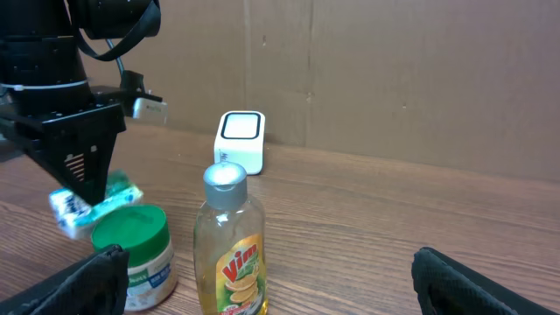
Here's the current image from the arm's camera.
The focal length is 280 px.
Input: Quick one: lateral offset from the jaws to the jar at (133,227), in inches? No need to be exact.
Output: 5 inches left
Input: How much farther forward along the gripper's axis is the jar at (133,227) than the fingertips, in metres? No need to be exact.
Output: 0.14 metres
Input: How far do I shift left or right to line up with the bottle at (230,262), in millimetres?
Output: 37 millimetres left
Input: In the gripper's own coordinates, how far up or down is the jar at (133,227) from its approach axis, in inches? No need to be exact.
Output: 4 inches down
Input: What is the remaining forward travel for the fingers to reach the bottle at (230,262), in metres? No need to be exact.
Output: 0.09 metres
